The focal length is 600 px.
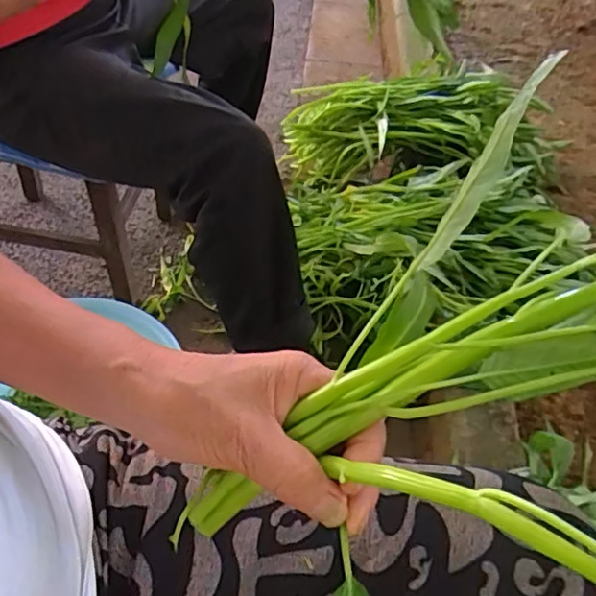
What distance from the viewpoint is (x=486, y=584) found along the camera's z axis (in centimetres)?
36.7

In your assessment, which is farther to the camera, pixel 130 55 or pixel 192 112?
pixel 130 55

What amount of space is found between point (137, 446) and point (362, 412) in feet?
0.69

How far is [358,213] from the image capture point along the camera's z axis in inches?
43.52

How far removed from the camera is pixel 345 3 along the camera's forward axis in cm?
208.6

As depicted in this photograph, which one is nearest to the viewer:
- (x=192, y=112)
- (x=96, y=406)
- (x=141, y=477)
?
(x=96, y=406)

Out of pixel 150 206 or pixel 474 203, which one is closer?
pixel 474 203

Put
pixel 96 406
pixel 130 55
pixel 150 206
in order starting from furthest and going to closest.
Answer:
pixel 150 206
pixel 130 55
pixel 96 406

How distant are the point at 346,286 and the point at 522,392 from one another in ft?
2.48

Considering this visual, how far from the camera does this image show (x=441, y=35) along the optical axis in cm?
81.3

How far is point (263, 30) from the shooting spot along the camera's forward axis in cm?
100.9

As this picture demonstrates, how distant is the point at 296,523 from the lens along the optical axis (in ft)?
1.24

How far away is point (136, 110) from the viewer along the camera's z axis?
2.236 feet

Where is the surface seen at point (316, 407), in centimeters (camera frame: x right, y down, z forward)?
(0.8, 5.2, 29.3)

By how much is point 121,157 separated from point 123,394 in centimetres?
47.7

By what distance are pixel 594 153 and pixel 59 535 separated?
1507mm

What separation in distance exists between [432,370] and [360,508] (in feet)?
0.23

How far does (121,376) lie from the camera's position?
299mm

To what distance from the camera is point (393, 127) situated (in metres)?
1.24

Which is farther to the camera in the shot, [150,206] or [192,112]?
[150,206]

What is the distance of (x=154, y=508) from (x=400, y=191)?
0.84m

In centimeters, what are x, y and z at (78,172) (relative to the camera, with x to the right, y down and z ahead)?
(-28.9, -16.5, 76.8)

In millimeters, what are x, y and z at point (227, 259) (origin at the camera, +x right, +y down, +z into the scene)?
(-88, -48, 749)
